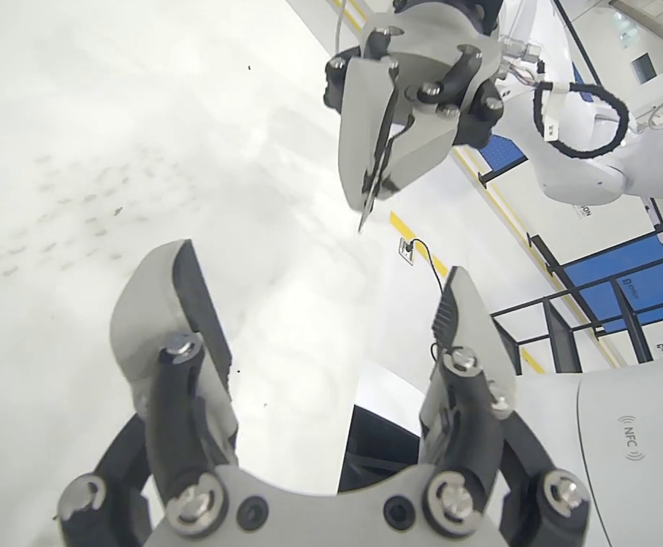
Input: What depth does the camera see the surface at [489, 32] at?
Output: I'd estimate 200 mm.
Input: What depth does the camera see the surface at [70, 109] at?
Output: I'd estimate 229 mm.
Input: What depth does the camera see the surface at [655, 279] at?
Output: I'd estimate 2428 mm.
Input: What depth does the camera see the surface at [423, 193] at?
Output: I'd estimate 2486 mm.
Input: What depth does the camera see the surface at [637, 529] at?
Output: I'd estimate 259 mm.
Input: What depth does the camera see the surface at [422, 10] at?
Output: I'd estimate 180 mm.
